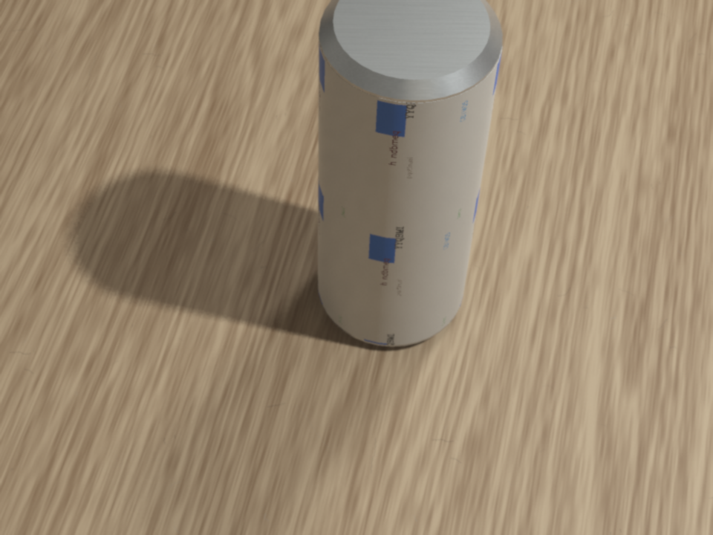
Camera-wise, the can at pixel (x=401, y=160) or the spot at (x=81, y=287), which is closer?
the can at pixel (x=401, y=160)
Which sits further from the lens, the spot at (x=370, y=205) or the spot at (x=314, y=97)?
the spot at (x=314, y=97)
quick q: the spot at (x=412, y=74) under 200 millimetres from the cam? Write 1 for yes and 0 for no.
0
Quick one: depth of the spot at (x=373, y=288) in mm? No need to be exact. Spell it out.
four hundred forty-three millimetres
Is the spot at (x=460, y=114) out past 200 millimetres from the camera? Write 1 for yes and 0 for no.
1
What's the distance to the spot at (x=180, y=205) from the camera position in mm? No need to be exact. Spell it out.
five hundred ten millimetres
